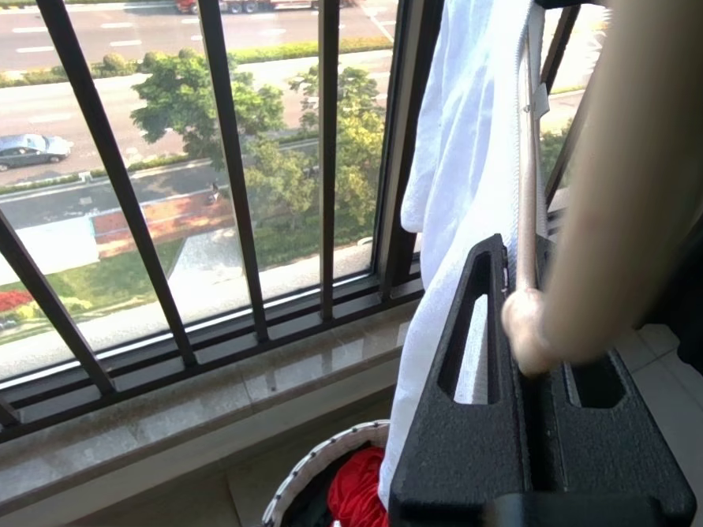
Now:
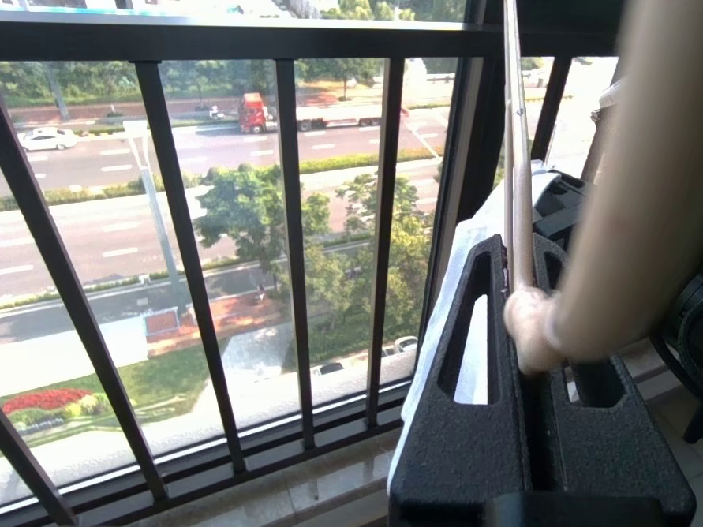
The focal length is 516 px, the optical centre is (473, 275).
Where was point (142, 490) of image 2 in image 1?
[87, 384]
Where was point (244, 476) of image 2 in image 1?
[195, 369]
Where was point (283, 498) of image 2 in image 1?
[239, 390]
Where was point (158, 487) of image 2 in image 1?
[105, 382]
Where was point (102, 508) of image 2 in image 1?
[45, 403]
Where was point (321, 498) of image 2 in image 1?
[278, 390]
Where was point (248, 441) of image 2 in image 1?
[198, 335]
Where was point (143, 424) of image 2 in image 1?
[78, 317]
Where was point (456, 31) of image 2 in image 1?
out of view
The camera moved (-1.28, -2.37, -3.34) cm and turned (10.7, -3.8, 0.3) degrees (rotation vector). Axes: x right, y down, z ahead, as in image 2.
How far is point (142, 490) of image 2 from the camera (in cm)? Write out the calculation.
Match in image 1: (87, 384)
Lens distortion: too large to triangulate
Depth ~ 74.9 cm
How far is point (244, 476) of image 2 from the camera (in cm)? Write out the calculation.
Match in image 1: (195, 369)
Lens distortion: small
Without the rotation = (195, 369) rotated by (-10.7, 3.8, -0.3) degrees = (225, 470)
Disparity in x = 225 - 244 = -19 px
Pixels from centre = 225 - 473 = -248 px
Depth = (focal length * move right - pixels from centre * move ahead) / disparity = (516 * (-1.28) - (-248) * (-3.34)) / (-19) = (-660.48 - 828.32) / (-19) = -1488.8 / (-19) = 78.4 cm
